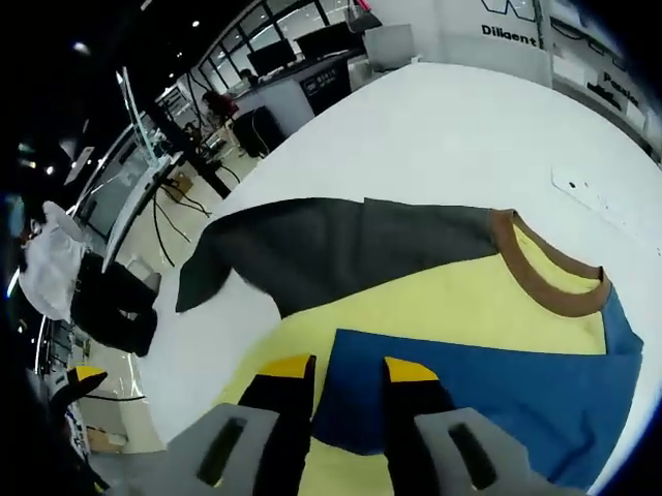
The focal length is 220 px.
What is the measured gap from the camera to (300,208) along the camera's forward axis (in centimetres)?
23.2

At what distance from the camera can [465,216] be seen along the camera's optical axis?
0.557 ft

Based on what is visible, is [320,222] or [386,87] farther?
[386,87]

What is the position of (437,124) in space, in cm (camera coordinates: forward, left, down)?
(26.4, -14.4, -20.5)

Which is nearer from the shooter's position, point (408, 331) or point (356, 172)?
point (408, 331)

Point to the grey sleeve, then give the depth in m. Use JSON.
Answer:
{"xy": [331, 248], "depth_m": 0.200}

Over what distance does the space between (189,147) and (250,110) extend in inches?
79.42

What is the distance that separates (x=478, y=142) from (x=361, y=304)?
0.261 meters

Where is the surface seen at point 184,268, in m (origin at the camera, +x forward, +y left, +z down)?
(0.282, 0.252, 0.015)

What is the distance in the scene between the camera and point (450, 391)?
0.110 metres

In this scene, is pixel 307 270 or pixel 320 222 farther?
pixel 320 222

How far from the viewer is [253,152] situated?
1987 mm

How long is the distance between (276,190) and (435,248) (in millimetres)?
231

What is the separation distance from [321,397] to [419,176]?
0.233 metres

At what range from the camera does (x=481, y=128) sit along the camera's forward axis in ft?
0.763

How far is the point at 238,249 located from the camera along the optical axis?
222 millimetres

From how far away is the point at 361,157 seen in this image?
0.268 m

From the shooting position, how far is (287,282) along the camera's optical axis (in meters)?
0.197
